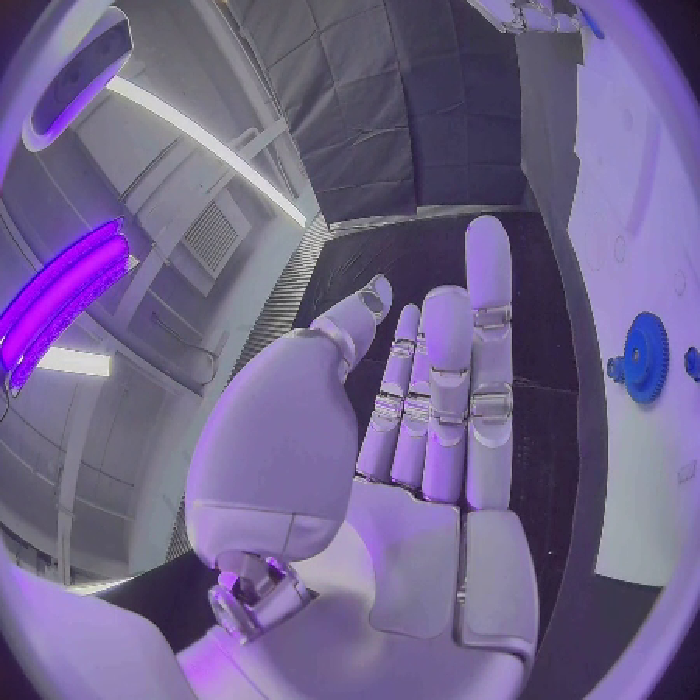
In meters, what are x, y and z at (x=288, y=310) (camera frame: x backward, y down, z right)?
(-1.236, -0.193, -0.370)

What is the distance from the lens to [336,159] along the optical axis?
1.018 meters

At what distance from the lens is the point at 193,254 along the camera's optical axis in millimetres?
1248

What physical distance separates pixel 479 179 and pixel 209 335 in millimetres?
1978

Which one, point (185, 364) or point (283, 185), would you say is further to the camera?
point (283, 185)

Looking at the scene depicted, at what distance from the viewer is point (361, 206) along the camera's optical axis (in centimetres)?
121.7

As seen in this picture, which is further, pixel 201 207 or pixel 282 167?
pixel 282 167

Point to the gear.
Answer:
(644, 357)

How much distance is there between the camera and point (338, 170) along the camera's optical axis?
1.067 metres

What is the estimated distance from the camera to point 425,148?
0.878 m

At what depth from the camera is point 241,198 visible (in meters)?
1.498

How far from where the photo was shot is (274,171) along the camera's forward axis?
5.832 ft

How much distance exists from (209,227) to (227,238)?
180mm

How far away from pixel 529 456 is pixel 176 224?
205.5 centimetres

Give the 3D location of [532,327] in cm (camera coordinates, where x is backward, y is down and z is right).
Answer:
(-64.3, -7.7, 71.4)

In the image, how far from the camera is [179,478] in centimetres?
111.9

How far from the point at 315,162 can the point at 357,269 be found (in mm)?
588

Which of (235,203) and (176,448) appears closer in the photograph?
(176,448)
